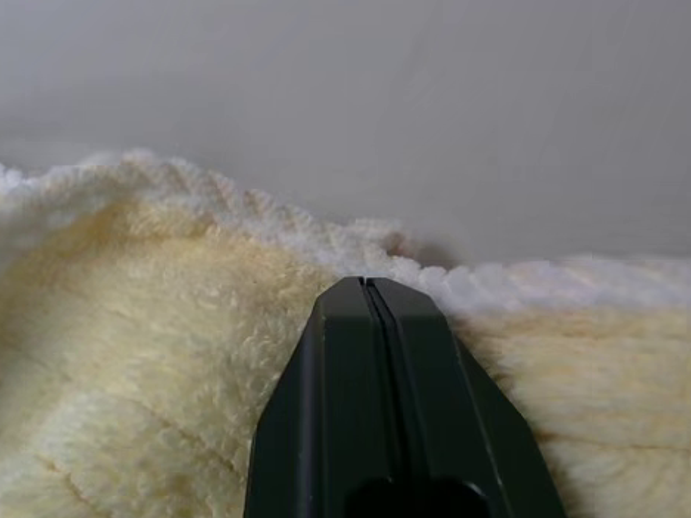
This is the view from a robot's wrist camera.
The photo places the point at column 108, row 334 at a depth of 9.4 centimetres.
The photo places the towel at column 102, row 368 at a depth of 8.9 centimetres.
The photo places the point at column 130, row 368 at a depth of 8.8 centimetres.
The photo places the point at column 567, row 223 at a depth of 11.6 centimetres.
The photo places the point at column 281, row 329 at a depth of 9.2 centimetres.
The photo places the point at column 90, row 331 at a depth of 9.5 centimetres.
